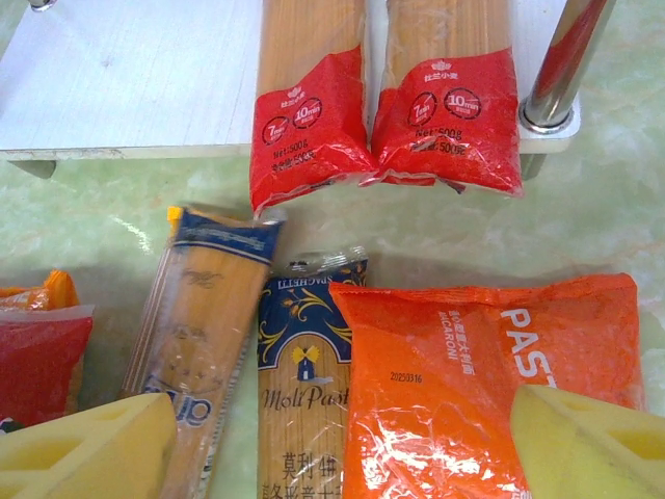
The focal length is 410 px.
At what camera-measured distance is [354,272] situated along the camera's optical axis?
0.934 ft

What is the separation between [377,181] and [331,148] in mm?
32

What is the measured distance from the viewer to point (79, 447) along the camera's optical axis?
0.220 feet

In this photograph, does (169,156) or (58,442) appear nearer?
(58,442)

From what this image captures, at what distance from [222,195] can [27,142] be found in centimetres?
17.1

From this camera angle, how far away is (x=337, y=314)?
27.0 cm

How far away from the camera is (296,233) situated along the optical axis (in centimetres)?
32.9

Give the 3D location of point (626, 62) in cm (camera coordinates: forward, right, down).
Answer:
(31.8, 23.1, -14.9)

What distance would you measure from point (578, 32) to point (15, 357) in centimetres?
36.3

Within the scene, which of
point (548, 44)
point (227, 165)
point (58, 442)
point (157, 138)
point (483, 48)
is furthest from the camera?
point (227, 165)

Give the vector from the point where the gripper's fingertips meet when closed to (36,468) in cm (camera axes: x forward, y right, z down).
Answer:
(-2.4, -5.3, 0.1)

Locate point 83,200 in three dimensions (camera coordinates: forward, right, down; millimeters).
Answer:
(392, -246, -49)

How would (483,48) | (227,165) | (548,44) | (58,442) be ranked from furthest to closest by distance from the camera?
1. (227,165)
2. (548,44)
3. (483,48)
4. (58,442)

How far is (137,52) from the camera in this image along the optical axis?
0.35 metres

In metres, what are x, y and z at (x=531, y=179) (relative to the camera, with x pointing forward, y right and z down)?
(0.303, 0.147, -0.053)

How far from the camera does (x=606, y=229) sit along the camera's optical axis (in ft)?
0.91

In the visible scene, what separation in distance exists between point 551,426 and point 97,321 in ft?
1.19

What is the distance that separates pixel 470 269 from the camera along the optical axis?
28.9 centimetres

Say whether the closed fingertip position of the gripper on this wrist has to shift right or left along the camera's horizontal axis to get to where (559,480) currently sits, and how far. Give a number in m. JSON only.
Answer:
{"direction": "right", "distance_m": 0.040}

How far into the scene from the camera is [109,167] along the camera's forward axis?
400 mm

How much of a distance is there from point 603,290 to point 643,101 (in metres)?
0.17

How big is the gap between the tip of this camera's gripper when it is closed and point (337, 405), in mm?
168

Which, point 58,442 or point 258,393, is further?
point 258,393

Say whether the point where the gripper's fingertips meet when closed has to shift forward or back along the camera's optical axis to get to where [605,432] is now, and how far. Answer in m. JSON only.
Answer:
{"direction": "back", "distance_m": 0.026}

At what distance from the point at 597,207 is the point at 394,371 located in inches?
7.71

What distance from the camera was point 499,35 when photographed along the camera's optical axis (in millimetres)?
237
